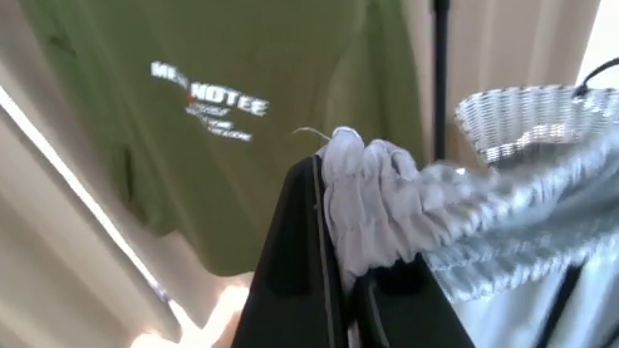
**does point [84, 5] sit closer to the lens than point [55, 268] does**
yes

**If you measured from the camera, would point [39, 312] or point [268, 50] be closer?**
point [268, 50]

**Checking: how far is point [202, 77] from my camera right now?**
15.7 inches

